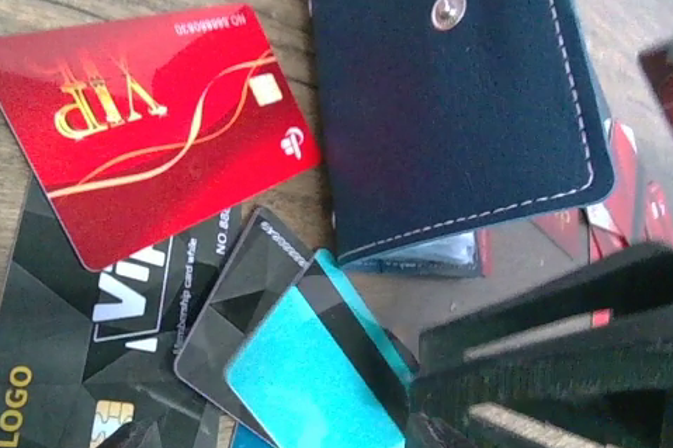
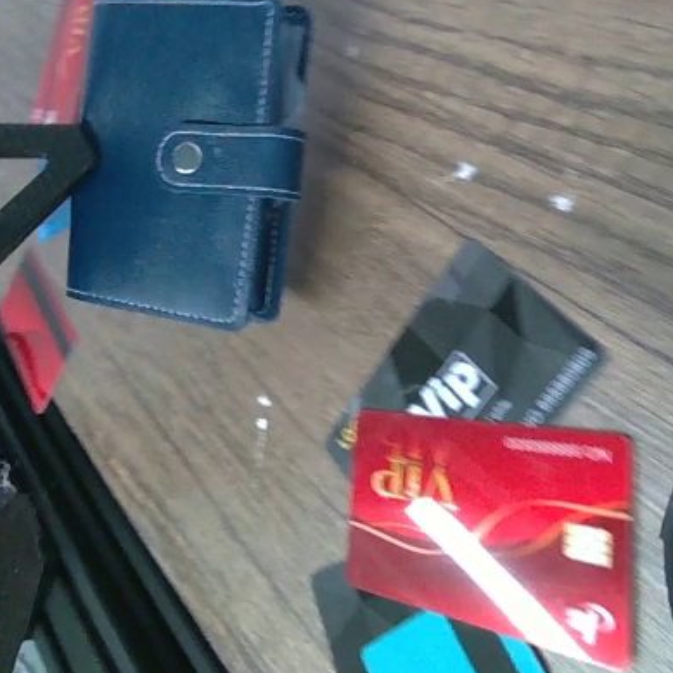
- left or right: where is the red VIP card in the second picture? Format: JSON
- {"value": "right"}
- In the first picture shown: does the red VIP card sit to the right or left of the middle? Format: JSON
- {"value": "left"}
